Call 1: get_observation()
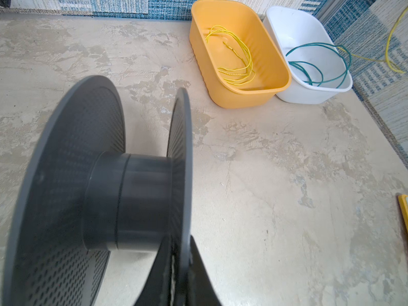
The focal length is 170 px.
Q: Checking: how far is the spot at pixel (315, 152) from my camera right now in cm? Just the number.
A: 40.5
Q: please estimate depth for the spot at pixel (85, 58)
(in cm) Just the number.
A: 30.2
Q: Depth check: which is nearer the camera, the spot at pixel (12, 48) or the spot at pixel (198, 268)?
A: spot at pixel (198, 268)
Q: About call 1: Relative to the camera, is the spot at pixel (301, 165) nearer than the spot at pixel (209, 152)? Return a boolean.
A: False
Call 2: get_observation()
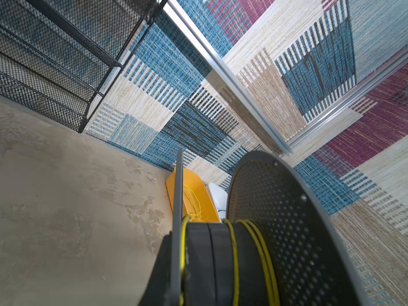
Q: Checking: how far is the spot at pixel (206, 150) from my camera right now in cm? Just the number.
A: 73.7
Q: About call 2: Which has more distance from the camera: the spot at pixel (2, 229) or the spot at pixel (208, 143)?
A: spot at pixel (208, 143)
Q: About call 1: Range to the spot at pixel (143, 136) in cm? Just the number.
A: 28.7
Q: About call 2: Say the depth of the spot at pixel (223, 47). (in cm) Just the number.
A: 48.5
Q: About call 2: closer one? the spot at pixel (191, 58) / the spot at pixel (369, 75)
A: spot at pixel (191, 58)
